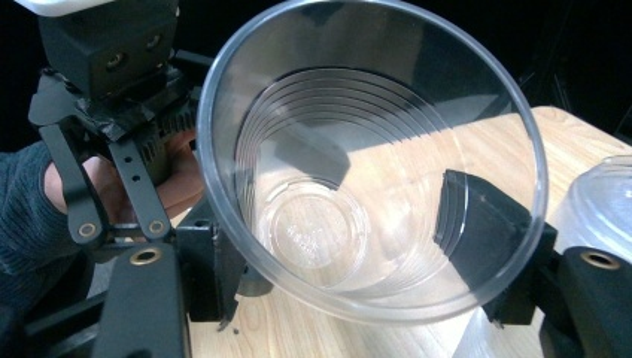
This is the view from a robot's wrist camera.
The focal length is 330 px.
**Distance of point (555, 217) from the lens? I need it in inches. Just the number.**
4.3

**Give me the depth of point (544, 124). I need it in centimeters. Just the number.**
44.3

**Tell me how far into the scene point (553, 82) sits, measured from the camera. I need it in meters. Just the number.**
1.189

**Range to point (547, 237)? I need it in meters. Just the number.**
0.075

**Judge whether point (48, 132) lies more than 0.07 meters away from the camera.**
Yes

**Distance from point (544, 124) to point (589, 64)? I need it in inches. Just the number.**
37.4

